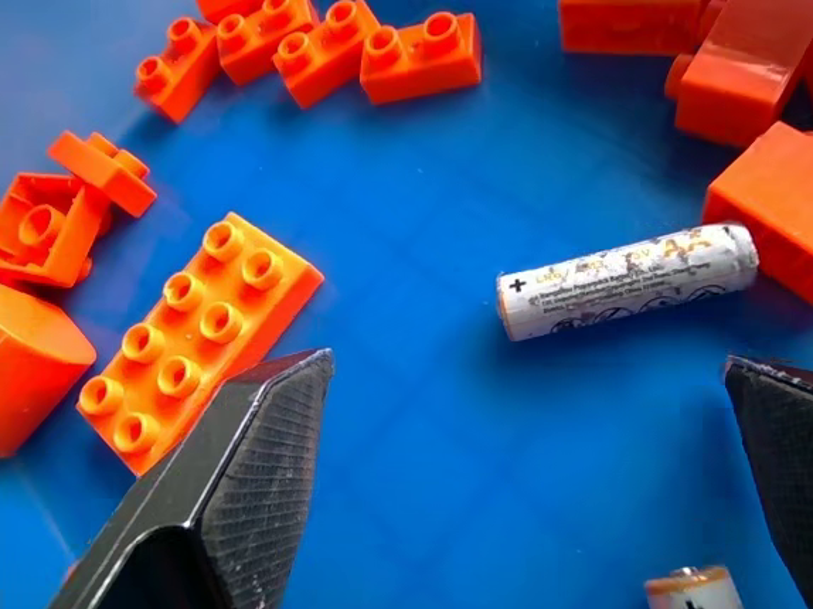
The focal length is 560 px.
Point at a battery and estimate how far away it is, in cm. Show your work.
Pixel: (706, 261)
Endpoints: (499, 309), (754, 250)
Size in the image = √((754 - 499)² + (309 - 250)²) = 262 px
Actual size ≈ 4.7 cm
Depth = focal length × actual size / size in the image = 560 × 4.7 / 262 = 10.0 cm
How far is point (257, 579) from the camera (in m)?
0.065
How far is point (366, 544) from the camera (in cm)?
10.9
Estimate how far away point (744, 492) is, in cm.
9.6
